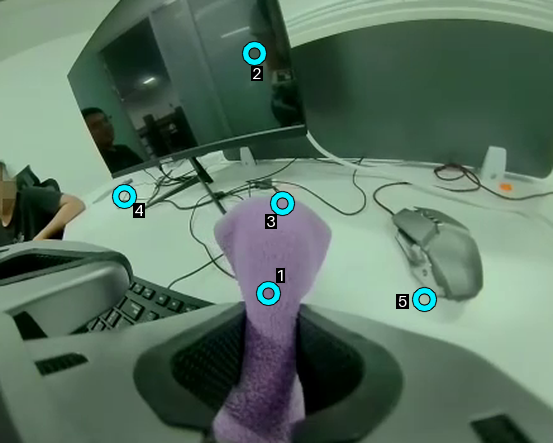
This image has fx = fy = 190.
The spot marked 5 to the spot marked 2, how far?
338 millimeters

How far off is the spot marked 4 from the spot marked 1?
869 millimeters

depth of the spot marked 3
108 millimeters

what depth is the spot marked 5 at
132 millimeters

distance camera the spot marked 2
205 millimeters

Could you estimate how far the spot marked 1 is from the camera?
81 millimeters

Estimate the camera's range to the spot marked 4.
665 millimeters

